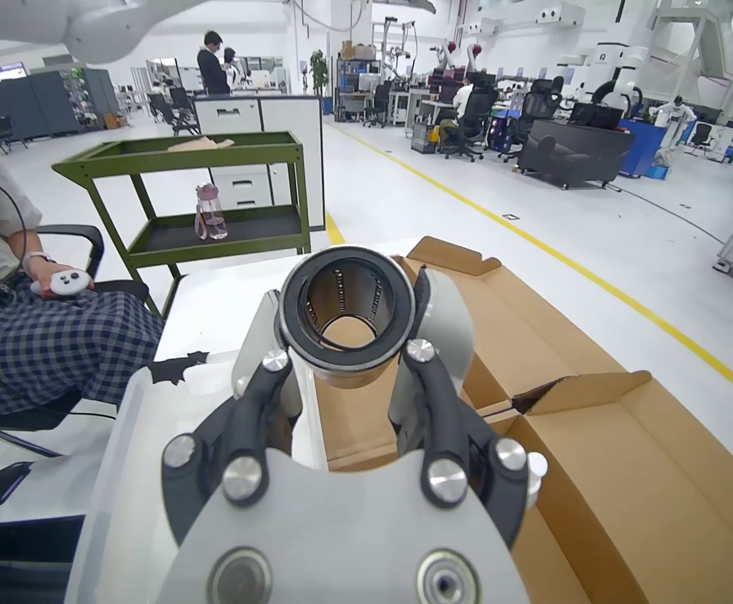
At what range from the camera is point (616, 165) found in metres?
3.012

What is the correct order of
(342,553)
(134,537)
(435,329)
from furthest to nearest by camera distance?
(134,537)
(435,329)
(342,553)

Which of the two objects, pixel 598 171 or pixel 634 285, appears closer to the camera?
pixel 634 285

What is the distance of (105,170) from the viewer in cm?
75.7

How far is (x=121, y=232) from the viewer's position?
6.609 feet

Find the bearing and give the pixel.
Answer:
(350, 374)

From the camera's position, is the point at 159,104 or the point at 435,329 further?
the point at 159,104

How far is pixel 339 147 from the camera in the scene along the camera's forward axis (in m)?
4.300

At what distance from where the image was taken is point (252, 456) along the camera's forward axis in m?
0.061

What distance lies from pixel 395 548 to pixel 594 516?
0.964ft

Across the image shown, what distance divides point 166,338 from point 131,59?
7.447 meters

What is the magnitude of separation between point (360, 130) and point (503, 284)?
5.999 m

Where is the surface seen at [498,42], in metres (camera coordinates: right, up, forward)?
(3.044, 5.357, 5.411)

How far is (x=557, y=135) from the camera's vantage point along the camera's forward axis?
9.557ft

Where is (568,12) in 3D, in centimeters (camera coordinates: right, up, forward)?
(376.8, 497.8, 420.2)

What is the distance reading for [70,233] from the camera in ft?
2.368

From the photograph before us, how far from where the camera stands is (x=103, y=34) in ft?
1.023

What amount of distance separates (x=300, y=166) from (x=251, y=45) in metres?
6.527
